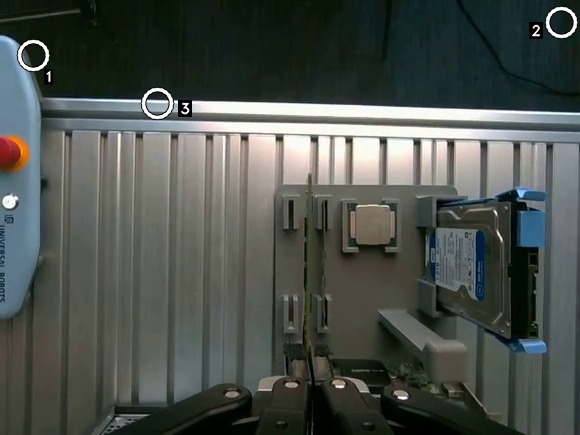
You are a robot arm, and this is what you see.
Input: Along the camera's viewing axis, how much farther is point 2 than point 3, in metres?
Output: 0.931 m.
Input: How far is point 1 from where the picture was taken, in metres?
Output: 1.222 m.
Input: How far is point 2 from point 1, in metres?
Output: 1.921 m.
